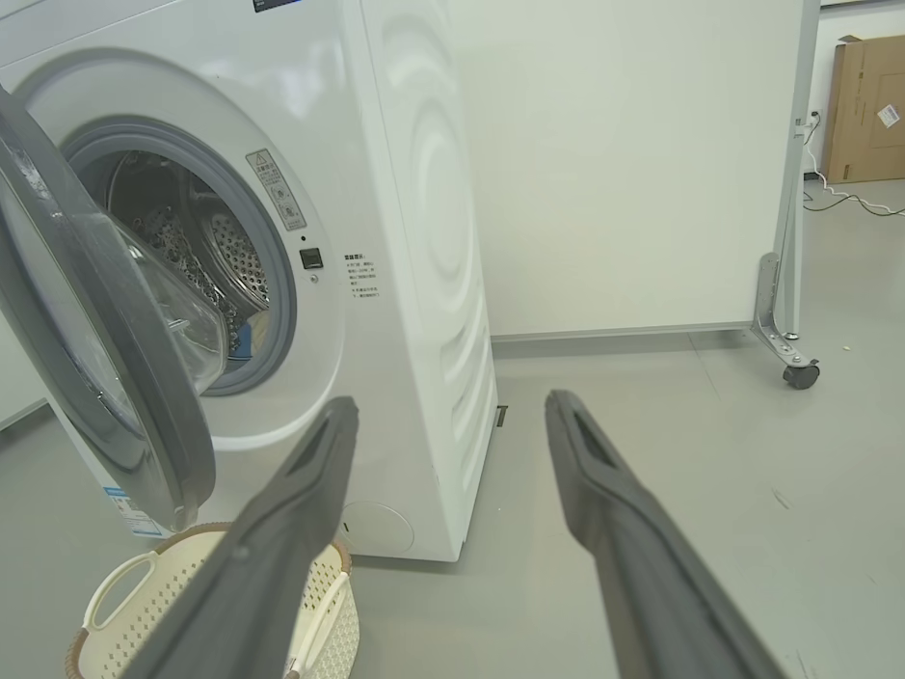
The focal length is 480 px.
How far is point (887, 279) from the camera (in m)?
1.331
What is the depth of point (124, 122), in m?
0.468
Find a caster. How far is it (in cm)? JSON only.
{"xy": [799, 374], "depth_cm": 92.5}
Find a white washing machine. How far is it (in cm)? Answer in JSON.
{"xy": [196, 155], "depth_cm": 46.5}
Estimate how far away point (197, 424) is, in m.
0.357
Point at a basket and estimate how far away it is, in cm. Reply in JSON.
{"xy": [105, 644], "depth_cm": 51.9}
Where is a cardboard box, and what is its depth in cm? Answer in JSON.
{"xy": [890, 68], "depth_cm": 213.3}
